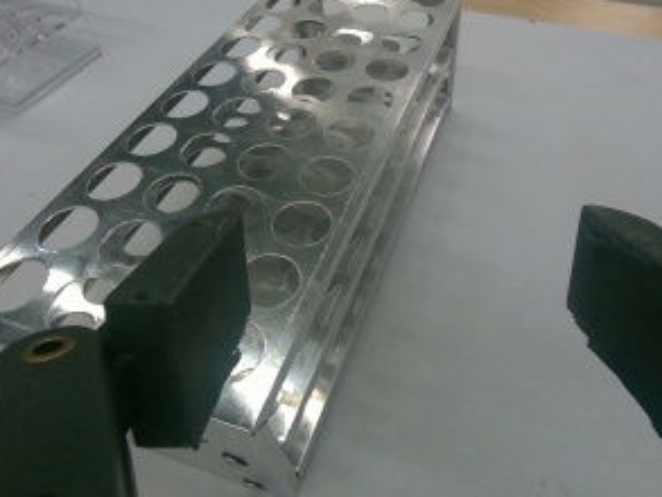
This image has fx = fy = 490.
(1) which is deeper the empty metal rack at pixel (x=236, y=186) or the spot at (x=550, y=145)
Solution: Looks like the spot at (x=550, y=145).
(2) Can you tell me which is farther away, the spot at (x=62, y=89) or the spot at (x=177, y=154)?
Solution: The more distant is the spot at (x=62, y=89).
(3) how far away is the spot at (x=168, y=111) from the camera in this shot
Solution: Its depth is about 0.210 m.
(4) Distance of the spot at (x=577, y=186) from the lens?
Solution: Its depth is about 0.257 m.
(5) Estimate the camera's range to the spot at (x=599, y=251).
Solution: Around 0.087 m.
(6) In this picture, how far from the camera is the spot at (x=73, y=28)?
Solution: Roughly 0.394 m.
